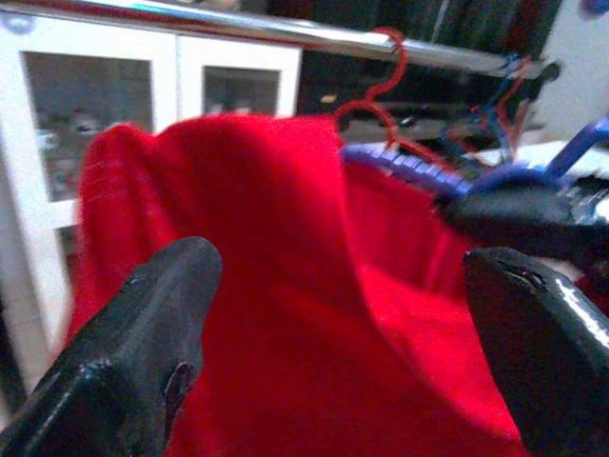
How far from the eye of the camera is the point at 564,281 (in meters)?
0.08

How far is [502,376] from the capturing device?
84 millimetres

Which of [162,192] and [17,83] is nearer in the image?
[162,192]

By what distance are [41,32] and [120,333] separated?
35.45 inches

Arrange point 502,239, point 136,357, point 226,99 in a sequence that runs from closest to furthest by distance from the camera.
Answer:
point 136,357 < point 502,239 < point 226,99

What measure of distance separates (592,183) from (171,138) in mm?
173

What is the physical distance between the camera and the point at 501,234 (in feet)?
0.50

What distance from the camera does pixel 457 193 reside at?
0.528ft

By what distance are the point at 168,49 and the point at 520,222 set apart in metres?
0.93

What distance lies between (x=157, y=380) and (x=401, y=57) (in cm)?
43.1

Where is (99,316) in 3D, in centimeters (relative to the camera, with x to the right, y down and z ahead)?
(-3.5, 1.4, 6.4)

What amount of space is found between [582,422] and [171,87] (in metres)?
1.00

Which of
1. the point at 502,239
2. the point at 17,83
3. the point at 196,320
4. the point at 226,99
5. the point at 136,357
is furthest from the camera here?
the point at 226,99

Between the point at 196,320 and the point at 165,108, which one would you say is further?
the point at 165,108

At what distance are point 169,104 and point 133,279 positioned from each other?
960 millimetres

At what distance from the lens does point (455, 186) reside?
0.526 feet

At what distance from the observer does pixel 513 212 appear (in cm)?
14.9

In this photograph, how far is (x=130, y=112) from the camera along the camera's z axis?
963mm

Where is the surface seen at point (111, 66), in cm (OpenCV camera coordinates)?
(-42.7, -35.8, 84.2)

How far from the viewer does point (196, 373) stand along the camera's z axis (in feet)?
0.27

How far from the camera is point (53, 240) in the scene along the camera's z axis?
2.917 feet

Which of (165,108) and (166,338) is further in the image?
(165,108)

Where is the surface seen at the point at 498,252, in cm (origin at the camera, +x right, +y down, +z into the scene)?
(4.4, 0.5, 9.0)
